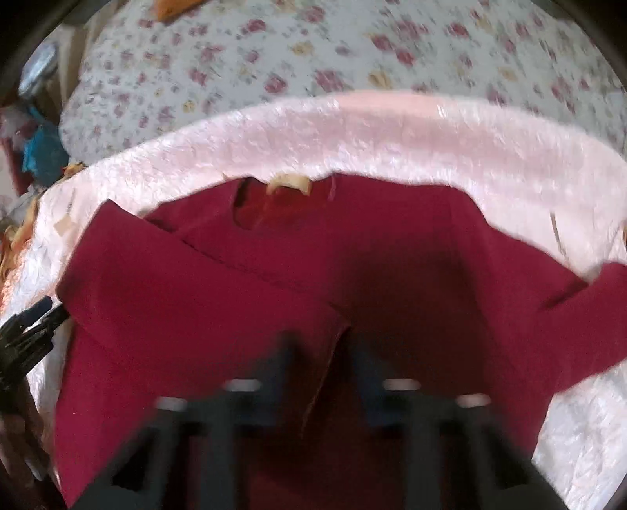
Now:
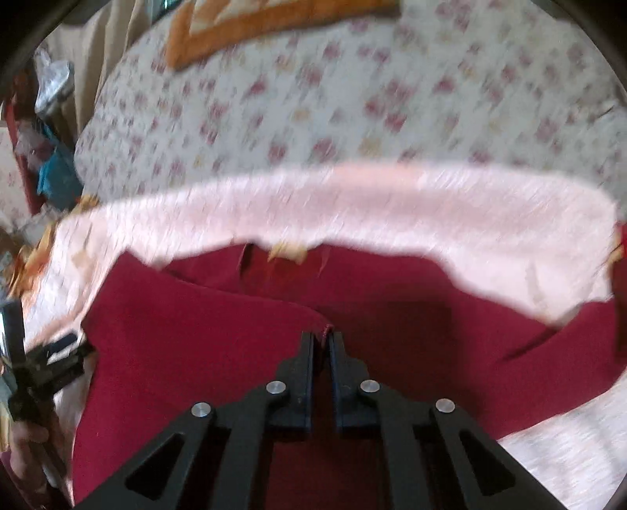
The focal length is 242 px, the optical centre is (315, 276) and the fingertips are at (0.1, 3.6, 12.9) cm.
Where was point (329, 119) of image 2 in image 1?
[333, 53]
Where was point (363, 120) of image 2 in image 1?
[371, 54]
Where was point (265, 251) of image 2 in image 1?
[263, 183]
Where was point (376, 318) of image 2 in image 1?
[394, 260]
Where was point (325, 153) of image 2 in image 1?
[330, 85]
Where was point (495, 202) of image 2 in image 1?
[517, 143]
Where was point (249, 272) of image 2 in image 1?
[243, 210]
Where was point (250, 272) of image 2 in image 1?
[245, 209]
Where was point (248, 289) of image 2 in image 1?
[241, 228]
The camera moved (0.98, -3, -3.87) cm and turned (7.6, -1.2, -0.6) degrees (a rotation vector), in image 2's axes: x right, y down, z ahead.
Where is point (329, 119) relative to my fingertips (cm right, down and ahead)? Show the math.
Match in image 1: (333, 53)
Lens distortion: too large to triangulate
Depth ≈ 25.4 cm
Right of the camera ≈ 1.7 cm
Down from the camera ≈ -19.4 cm
From the fingertips = (right, down, depth) - fingertips = (1.7, -19.4, 25.4) - (0.1, 3.6, 12.9) = (1.6, -23.0, 12.5) cm
Would closing now pinch that exact spot? no
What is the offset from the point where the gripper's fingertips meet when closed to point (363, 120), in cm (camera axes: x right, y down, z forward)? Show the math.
Match in image 1: (371, 54)
Lens distortion: too large to triangulate
Depth ≈ 24.3 cm
Right of the camera ≈ 5.8 cm
Down from the camera ≈ -18.8 cm
From the fingertips = (right, down, depth) - fingertips = (5.8, -18.8, 24.3) - (0.1, 3.6, 12.9) = (5.7, -22.4, 11.4) cm
Would closing now pinch that exact spot? no
